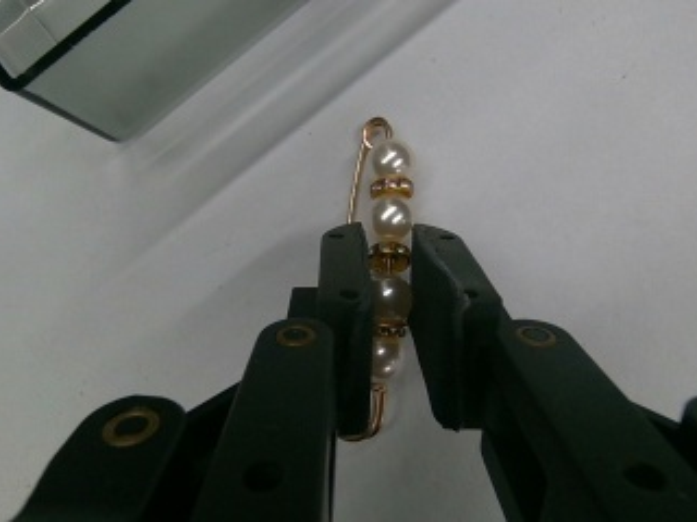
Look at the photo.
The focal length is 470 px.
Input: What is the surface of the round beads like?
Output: Smooth and shiny, with a pearly sheen.
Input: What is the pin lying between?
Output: The two dark gripper fingers.
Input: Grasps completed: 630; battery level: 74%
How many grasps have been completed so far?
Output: 630 grasps
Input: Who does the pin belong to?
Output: The photo can't tell me who owns it.
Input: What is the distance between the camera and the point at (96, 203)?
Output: I'd say 4.8 inches.
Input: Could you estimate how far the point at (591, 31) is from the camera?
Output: 4.6 inches.
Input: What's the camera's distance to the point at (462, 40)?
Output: 4.7 inches, roughly.
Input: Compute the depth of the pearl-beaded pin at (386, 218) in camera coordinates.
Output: Looks like 3.9 inches.
